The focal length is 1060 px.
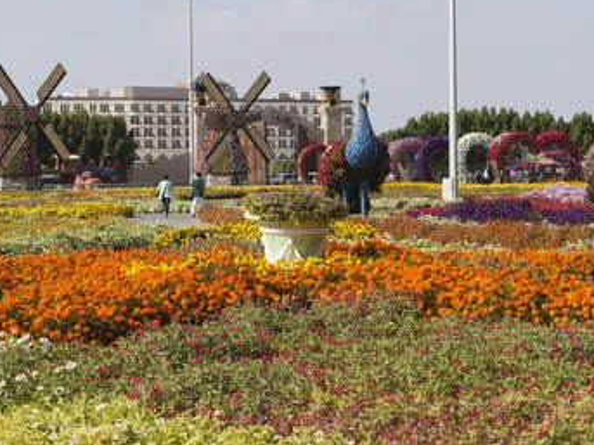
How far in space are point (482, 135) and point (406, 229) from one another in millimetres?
34901

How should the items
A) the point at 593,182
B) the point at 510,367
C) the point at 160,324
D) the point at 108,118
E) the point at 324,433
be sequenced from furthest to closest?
1. the point at 108,118
2. the point at 593,182
3. the point at 160,324
4. the point at 510,367
5. the point at 324,433

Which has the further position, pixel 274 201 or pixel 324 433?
pixel 274 201

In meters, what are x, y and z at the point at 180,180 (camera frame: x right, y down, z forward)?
(-7.63, -2.74, 70.34)

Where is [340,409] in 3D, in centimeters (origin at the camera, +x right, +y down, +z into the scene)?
(24, 104, 590)

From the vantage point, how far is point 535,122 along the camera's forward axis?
68.6m

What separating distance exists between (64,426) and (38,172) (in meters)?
41.2

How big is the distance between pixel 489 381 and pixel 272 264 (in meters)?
6.25

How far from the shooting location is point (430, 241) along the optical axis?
16290 millimetres

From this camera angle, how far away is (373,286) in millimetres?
9768

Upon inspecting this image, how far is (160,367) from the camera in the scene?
7051mm

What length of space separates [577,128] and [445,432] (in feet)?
208

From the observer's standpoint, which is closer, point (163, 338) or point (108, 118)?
point (163, 338)

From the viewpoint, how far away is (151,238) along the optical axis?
17.3 m

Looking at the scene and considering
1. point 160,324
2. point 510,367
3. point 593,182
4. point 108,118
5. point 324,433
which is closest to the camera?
point 324,433

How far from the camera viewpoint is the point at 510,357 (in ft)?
22.2

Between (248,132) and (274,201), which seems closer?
(274,201)

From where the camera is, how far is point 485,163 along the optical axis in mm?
52442

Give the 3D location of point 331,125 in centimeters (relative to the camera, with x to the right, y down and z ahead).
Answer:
(178, -496, 5443)

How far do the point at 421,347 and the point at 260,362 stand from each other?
3.72 feet

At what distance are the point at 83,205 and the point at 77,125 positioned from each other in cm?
4652

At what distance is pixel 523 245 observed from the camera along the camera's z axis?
15456mm

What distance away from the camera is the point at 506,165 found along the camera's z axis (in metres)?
51.1
